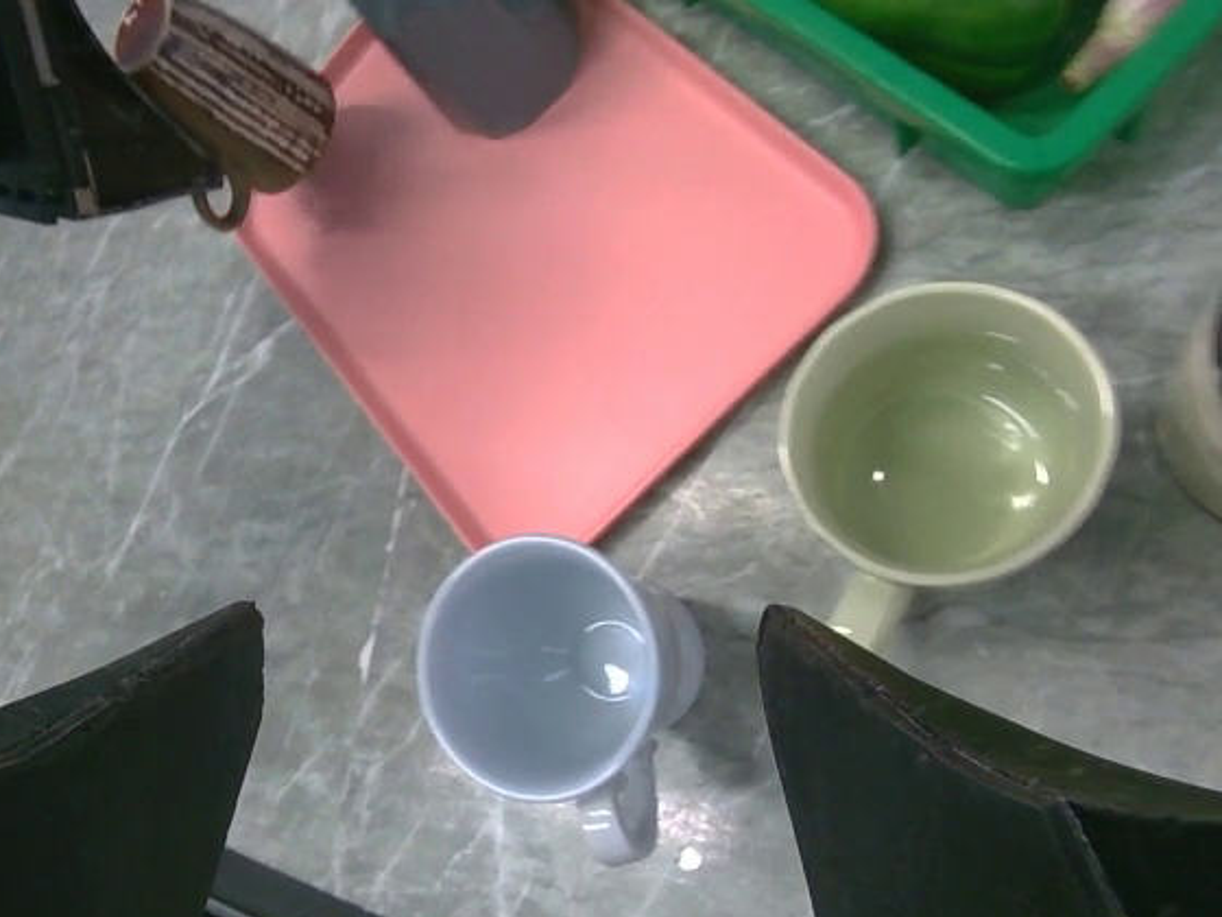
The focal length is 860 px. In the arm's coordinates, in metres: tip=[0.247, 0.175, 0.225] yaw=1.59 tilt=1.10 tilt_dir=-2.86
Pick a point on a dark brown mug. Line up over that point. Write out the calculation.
Dark brown mug: at (245, 97)
Where the gripper would land: (776, 647)
Error right in the picture ≈ -0.211 m
Error up in the picture ≈ 0.249 m
Picture right, in the arm's axes = (cos(yaw), sin(yaw)) = (cos(1.59), sin(1.59)) = (-0.019, 1.000)
Picture up, in the arm's axes = (-sin(yaw), cos(yaw)) = (-1.000, -0.019)
Move = error right × picture right + error up × picture up = -0.211 × (-0.019, 1.000) + 0.249 × (-1.000, -0.019) = (-0.245, -0.216) m
Goal = tip + move = (0.247, 0.175) + (-0.245, -0.216) = (0.002, -0.041) m
Length of the move = √((-0.245)² + (-0.216)²) = 0.327 m
Already lined up (within 0.02 m)? 0.327 ≥ 0.02, so no
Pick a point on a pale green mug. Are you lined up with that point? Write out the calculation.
Pale green mug: at (948, 415)
Where the gripper would land: (776, 647)
Error right in the picture ≈ 0.068 m
Error up in the picture ≈ 0.084 m
Picture right, in the arm's axes = (cos(yaw), sin(yaw)) = (cos(1.59), sin(1.59)) = (-0.019, 1.000)
Picture up, in the arm's axes = (-sin(yaw), cos(yaw)) = (-1.000, -0.019)
Move = error right × picture right + error up × picture up = 0.068 × (-0.019, 1.000) + 0.084 × (-1.000, -0.019) = (-0.085, 0.066) m
Goal = tip + move = (0.247, 0.175) + (-0.085, 0.066) = (0.162, 0.241) m
Length of the move = √((-0.085)² + 0.066²) = 0.108 m
Lined up (within 0.02 m)? 0.108 ≥ 0.02, so no
